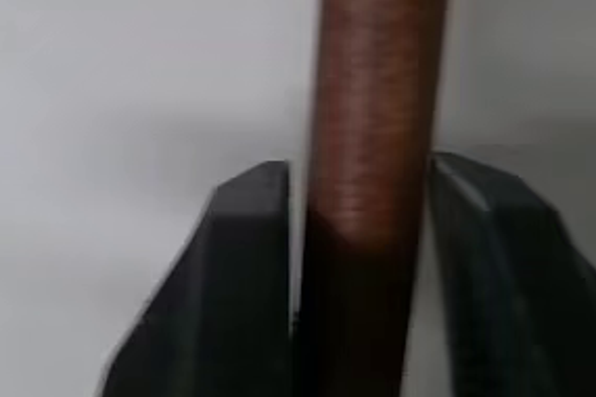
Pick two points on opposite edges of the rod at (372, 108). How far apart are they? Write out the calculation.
Actual size ~ 1.2 cm
Opposite edges: (314, 104), (432, 113)
Apparent size = sqrt((432 - 314)**2 + (113 - 104)**2) = 118 px
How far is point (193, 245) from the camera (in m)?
0.07
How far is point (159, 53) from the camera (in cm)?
11.2
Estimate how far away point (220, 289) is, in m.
0.07
